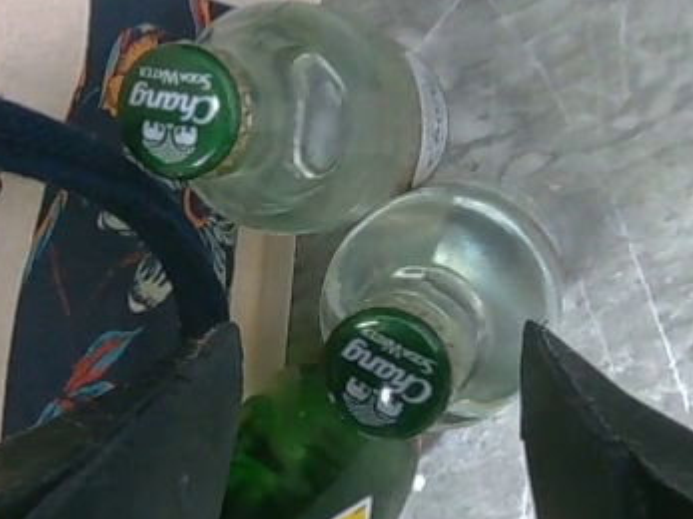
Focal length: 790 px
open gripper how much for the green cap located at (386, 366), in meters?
Roughly 0.025 m
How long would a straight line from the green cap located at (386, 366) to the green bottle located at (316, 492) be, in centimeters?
Roughly 9.5 cm
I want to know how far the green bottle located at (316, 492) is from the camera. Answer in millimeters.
Roughly 230 mm
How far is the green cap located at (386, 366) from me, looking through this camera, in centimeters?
Roughly 15.2 cm
